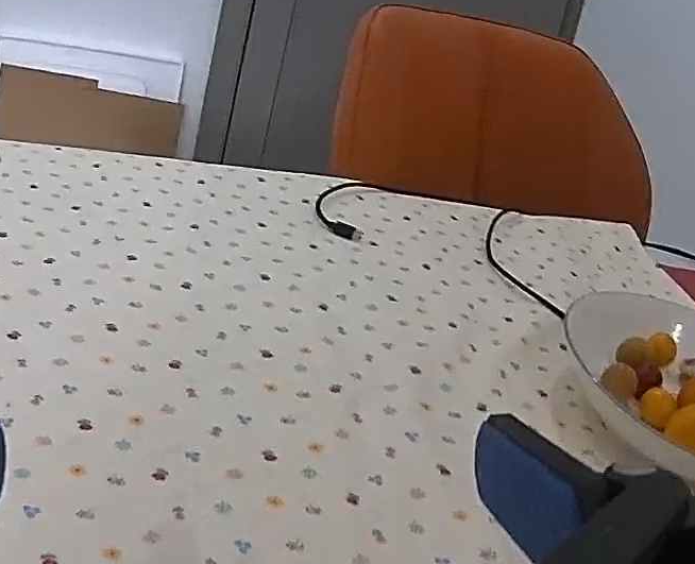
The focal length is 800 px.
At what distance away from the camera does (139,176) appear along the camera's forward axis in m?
0.639

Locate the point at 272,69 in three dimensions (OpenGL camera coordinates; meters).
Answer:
(-0.178, 0.518, -1.876)

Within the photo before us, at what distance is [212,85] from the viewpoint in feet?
6.107

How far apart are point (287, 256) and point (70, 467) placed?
0.272 m

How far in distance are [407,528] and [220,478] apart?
0.297 ft

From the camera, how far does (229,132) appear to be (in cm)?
193.0

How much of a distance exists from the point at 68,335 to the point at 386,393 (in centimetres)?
18.3

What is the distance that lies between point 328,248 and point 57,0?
1.430 metres

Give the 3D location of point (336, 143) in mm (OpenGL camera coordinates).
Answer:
(-10, 137, -777)

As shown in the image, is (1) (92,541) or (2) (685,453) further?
(2) (685,453)

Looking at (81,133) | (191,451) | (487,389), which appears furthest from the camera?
(81,133)

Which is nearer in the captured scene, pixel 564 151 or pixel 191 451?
pixel 191 451

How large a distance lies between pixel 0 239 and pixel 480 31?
0.657 meters

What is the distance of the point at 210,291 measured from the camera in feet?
1.658

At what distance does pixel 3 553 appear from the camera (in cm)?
28.0

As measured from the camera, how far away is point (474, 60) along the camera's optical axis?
36.14 inches

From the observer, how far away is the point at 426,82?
85.1 cm

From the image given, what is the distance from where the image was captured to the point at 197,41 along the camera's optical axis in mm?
1825

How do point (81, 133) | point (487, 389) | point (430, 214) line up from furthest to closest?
point (81, 133), point (430, 214), point (487, 389)

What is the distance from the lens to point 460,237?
0.693 metres

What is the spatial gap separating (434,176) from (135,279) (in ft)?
1.520

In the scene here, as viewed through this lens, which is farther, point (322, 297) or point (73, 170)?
point (73, 170)

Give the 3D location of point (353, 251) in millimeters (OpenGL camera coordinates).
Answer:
(5, 24, -612)
